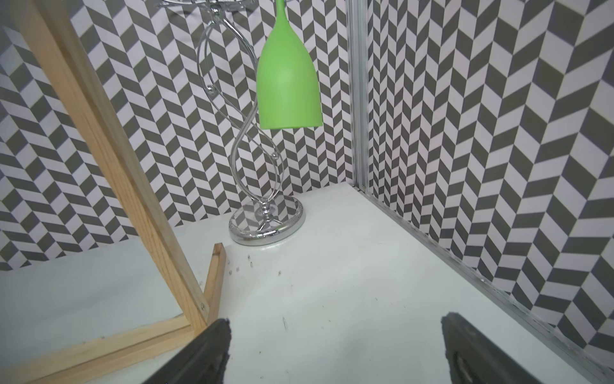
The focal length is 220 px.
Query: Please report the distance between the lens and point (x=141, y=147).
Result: About 399 mm.
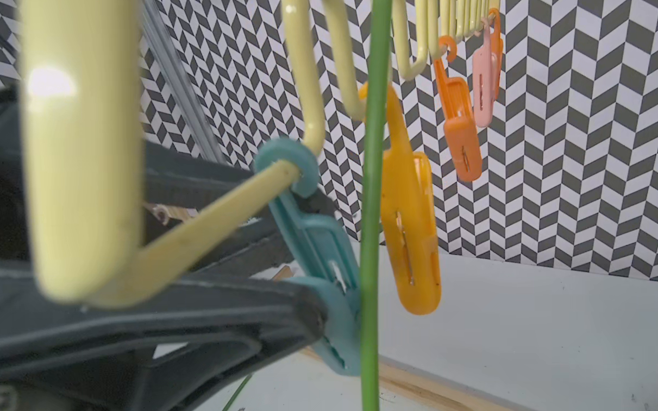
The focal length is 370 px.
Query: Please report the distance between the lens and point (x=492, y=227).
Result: About 565 mm.
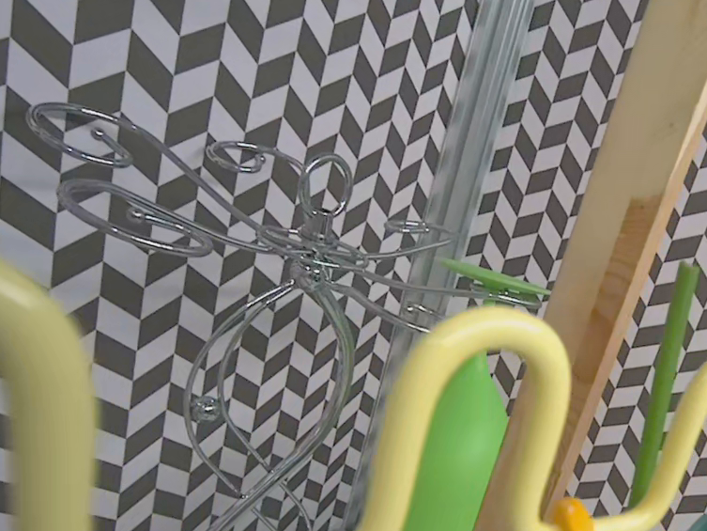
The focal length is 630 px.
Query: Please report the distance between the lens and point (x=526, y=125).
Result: About 575 mm.
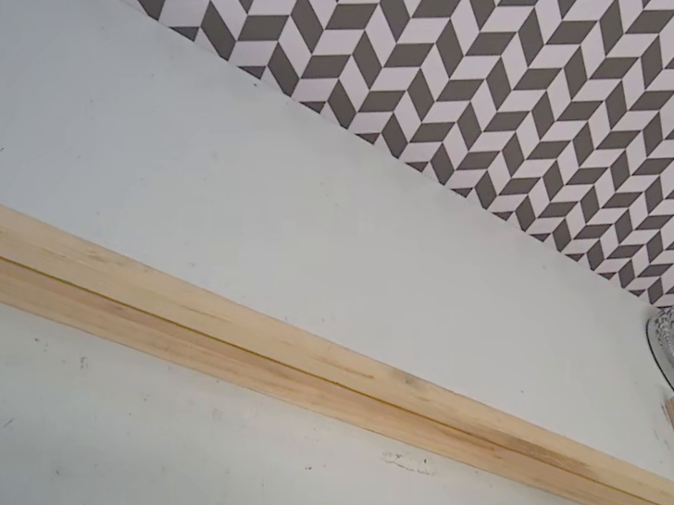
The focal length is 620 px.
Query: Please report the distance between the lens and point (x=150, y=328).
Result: About 276 mm.
